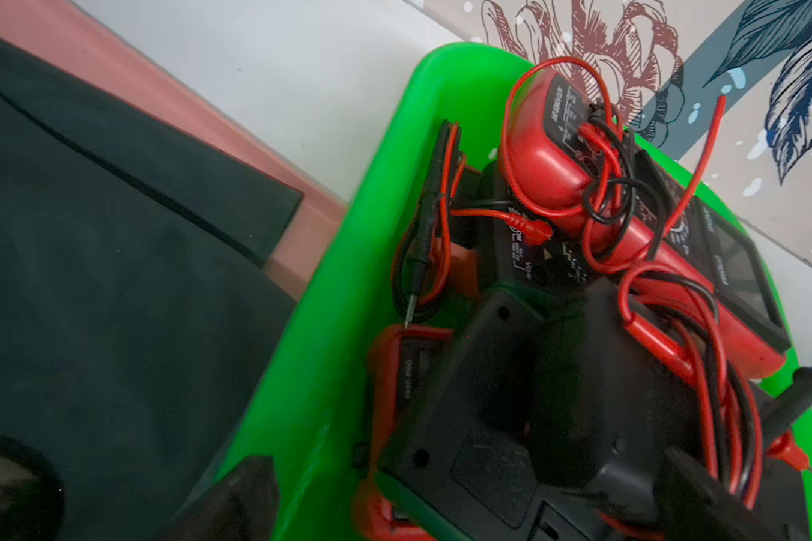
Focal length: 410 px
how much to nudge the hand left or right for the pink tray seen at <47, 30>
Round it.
Left: 0.22 metres.
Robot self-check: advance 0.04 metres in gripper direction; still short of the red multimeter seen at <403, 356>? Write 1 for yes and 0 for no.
1
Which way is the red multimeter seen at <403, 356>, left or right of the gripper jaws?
Left.
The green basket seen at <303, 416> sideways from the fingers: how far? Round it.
Left: 0.05 metres.
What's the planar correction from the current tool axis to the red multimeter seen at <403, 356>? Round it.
Left: 0.03 metres, then down: 0.03 metres.
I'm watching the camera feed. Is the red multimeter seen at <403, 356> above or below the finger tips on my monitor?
Above.
